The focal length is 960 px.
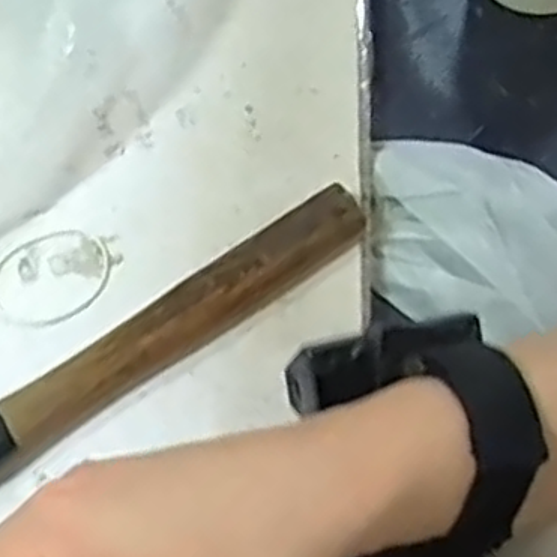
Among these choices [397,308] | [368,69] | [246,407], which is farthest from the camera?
[368,69]

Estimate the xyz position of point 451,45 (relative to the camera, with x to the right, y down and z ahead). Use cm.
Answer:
(9.0, -12.1, 49.0)

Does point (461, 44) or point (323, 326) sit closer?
point (323, 326)

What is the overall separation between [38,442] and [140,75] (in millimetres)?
187

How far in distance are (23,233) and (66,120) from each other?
6.0 centimetres

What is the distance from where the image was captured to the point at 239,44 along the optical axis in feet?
1.563

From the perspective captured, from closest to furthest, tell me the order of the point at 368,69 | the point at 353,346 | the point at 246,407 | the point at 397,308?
1. the point at 353,346
2. the point at 246,407
3. the point at 397,308
4. the point at 368,69

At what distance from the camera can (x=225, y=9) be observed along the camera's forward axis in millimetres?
487

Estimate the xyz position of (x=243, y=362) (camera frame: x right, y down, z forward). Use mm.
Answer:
(-14, 35, 402)

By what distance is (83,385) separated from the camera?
38.4 centimetres

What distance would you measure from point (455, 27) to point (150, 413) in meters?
0.257

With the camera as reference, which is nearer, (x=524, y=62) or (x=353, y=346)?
(x=353, y=346)

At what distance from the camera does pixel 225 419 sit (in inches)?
15.31

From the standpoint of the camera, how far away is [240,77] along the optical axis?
46.7 centimetres

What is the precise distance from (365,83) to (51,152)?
0.512 feet

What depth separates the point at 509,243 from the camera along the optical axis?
1.391 ft

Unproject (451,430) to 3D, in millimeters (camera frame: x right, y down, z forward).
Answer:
(47, 41, 264)

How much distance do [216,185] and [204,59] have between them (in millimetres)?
73

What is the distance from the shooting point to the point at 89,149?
17.72 inches

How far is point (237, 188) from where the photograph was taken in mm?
439

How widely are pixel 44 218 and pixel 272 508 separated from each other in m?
0.230

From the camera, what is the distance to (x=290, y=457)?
0.852ft

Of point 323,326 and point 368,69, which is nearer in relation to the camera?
point 323,326
